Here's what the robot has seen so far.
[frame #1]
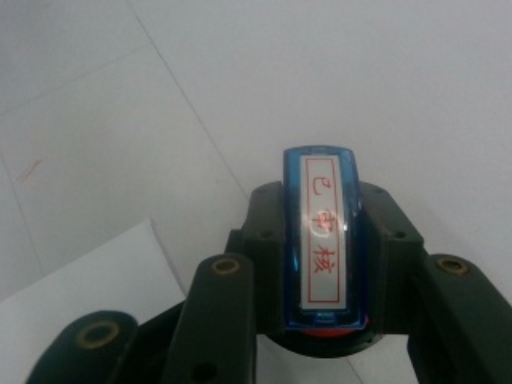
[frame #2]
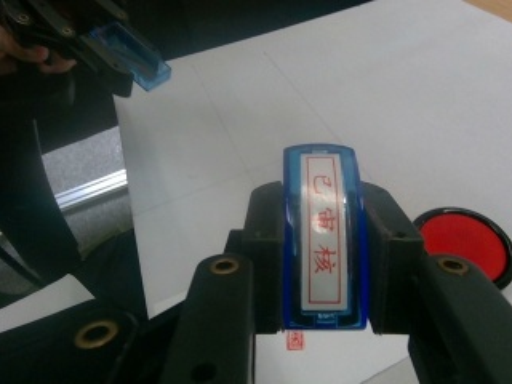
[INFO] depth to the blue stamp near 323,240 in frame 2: 84mm
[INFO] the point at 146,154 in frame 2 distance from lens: 362mm
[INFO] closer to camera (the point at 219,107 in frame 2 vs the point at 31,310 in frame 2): the point at 31,310 in frame 2
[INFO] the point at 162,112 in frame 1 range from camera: 181mm
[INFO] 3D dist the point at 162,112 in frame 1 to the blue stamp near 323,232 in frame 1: 127mm
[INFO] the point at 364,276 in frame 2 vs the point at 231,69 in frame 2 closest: the point at 364,276 in frame 2
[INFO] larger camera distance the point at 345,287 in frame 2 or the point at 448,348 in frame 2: the point at 345,287 in frame 2
